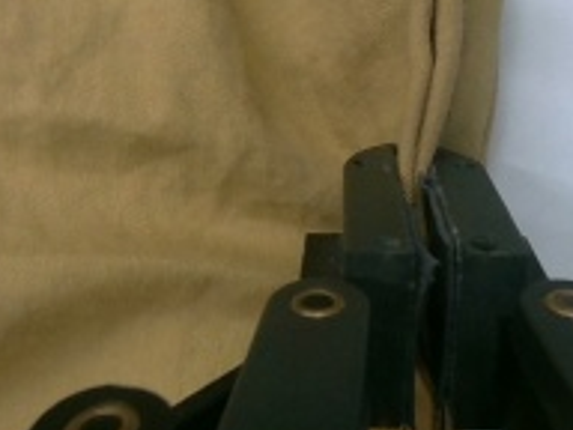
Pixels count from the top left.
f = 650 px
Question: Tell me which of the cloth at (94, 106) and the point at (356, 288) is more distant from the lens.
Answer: cloth at (94, 106)

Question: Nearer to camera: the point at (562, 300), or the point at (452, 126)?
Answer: point at (562, 300)

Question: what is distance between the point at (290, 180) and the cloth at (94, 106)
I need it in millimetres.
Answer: 39

